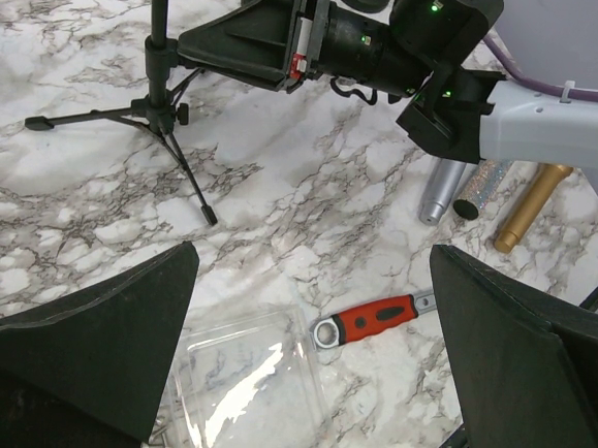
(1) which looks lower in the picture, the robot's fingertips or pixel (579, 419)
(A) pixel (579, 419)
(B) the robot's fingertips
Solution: A
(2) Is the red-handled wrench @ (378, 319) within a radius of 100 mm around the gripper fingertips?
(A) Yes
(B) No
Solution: B
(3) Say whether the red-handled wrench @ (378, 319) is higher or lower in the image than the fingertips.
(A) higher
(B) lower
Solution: B
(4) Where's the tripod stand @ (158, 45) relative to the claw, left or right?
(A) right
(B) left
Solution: B
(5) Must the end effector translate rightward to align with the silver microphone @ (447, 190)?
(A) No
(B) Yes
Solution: B
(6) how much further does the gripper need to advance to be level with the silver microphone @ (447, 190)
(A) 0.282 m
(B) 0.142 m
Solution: A
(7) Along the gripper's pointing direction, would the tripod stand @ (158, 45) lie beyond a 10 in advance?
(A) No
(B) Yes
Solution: A
